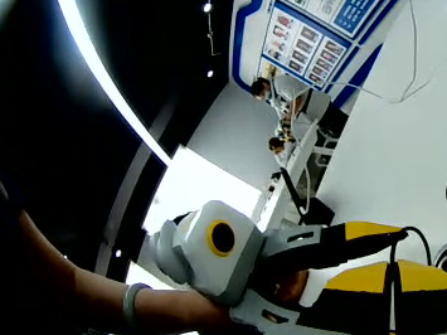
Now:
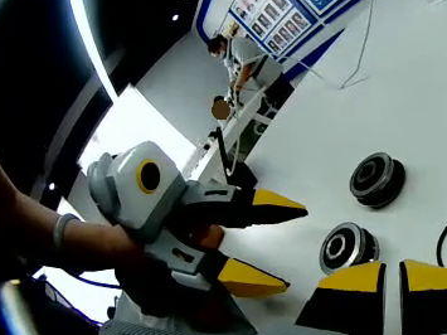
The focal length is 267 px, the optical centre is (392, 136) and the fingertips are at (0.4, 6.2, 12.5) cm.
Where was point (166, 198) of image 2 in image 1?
[246, 256]
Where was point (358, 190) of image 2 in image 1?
out of view
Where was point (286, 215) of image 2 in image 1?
[383, 243]
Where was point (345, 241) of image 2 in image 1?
out of view
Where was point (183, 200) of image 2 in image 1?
[264, 253]
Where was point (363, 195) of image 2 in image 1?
out of view
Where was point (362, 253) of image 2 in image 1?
out of view
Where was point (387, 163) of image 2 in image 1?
out of view
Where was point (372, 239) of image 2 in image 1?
out of view
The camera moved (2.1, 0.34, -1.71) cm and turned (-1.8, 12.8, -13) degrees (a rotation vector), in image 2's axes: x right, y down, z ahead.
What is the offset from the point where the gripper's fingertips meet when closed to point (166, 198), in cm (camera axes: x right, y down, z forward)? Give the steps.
Same point in image 1: (246, 256)
Lens distortion: too large to triangulate
Estimated depth ≈ 16.2 cm
Right of the camera ≈ -19.3 cm
Down from the camera ≈ 5.3 cm
From the fingertips = (right, down, depth) - fingertips = (-19.3, 5.3, 16.2) - (0.4, 6.2, 12.5) = (-19.7, -0.9, 3.7) cm
Between the fingers? no
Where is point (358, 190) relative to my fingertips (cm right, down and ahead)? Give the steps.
Same point in image 1: out of view, so can't triangulate
Estimated depth ≈ 19.8 cm
Right of the camera = (x - centre x) * depth / focal length = (358 - 392) * 19.8 / 267 = -2.5 cm
Down from the camera = (y - centre y) * depth / focal length = (190 - 136) * 19.8 / 267 = 4.0 cm
From the fingertips = (right, down, depth) - fingertips = (-2.5, 4.0, 19.8) - (0.4, 6.2, 12.5) = (-2.9, -2.2, 7.3) cm
Between the fingers? no
